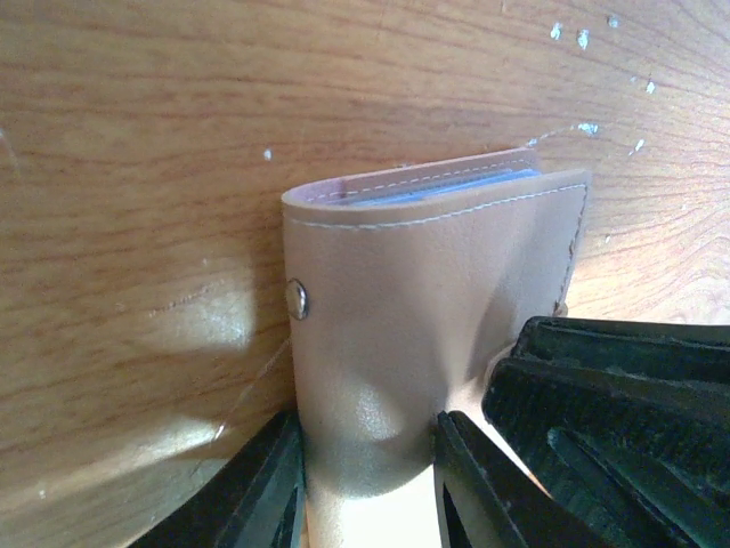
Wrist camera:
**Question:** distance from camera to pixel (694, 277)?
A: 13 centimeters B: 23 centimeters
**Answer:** B

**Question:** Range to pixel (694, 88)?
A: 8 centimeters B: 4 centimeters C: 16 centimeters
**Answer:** C

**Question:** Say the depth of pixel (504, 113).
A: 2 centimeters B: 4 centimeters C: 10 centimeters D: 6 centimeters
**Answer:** C

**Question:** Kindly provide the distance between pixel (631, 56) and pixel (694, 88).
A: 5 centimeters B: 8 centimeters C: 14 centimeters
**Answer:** A

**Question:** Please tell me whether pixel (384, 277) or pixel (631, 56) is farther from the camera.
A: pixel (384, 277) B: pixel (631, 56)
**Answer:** B

